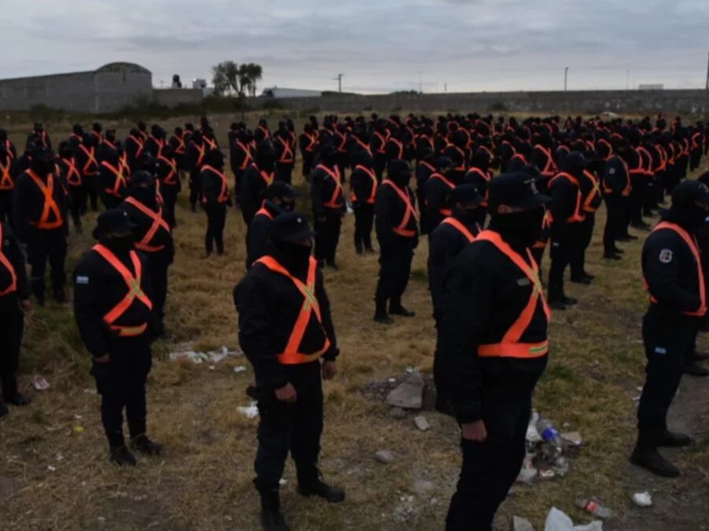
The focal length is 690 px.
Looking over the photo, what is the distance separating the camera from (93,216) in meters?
13.6

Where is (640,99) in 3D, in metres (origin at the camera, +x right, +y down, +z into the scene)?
(23.46, -13.67, 57.66)

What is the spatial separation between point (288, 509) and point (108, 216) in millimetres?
2244

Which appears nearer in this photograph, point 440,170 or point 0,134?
point 440,170

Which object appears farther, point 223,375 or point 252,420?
point 223,375

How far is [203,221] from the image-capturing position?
1359 cm

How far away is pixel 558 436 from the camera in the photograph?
5058 millimetres

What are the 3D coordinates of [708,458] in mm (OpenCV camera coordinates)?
(2494, 1363, 4952)

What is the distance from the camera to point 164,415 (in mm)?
5624

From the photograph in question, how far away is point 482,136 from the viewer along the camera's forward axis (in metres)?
19.8

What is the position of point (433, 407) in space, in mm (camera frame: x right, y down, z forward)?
(656, 1185, 5750)

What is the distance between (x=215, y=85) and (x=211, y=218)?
49760 millimetres

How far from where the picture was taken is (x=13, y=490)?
4554 mm

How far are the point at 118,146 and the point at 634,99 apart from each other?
53809 mm

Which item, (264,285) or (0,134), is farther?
(0,134)

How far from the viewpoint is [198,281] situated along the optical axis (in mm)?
9391

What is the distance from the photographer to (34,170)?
7672 millimetres

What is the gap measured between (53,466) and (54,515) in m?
0.67

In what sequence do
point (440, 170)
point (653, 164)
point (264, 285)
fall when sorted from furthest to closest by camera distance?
point (653, 164) > point (440, 170) > point (264, 285)

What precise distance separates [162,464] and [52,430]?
1.15 m

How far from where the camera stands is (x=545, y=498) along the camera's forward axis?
4.46 meters

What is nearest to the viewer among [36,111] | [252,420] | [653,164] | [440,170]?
[252,420]

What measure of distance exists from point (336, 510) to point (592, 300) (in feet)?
18.9
